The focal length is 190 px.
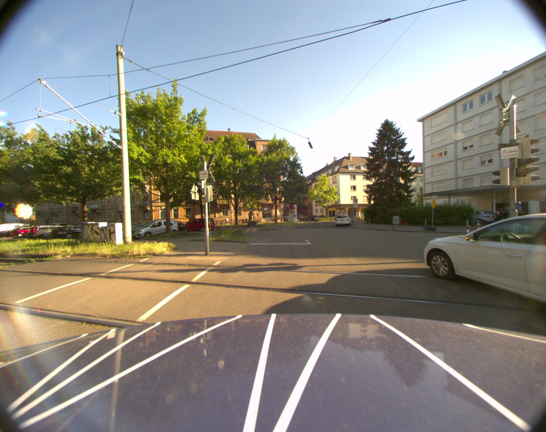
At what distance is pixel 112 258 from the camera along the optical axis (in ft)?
26.6

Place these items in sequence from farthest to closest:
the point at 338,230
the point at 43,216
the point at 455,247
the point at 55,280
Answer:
the point at 43,216, the point at 338,230, the point at 55,280, the point at 455,247

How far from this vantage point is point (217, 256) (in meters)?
8.36

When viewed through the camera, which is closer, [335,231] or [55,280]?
[55,280]

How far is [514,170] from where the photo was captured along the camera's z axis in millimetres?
24759

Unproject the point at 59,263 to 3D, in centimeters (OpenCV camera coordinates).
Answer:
(-888, 188, 792)

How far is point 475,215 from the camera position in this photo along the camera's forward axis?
73.1 feet

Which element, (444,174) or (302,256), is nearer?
(302,256)

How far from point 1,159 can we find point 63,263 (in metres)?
20.3

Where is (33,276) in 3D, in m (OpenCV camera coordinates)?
(-7.59, 1.85, 6.06)

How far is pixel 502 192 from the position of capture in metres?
25.8

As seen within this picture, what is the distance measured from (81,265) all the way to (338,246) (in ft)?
36.5

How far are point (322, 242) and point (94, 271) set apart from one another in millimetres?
10103

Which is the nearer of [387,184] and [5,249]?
[5,249]

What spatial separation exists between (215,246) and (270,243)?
334 cm

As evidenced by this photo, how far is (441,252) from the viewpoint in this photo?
4158 mm

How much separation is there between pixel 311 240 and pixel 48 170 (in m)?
25.5

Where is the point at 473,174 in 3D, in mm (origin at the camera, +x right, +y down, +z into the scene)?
(30038, -6494, 28966)

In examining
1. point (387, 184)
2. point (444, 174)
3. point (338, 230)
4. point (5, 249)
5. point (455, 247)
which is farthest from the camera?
point (444, 174)

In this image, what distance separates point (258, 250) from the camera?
9719mm

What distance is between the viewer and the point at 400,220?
23.2 meters

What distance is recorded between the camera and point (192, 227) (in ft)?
91.8

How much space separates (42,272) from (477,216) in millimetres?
30839
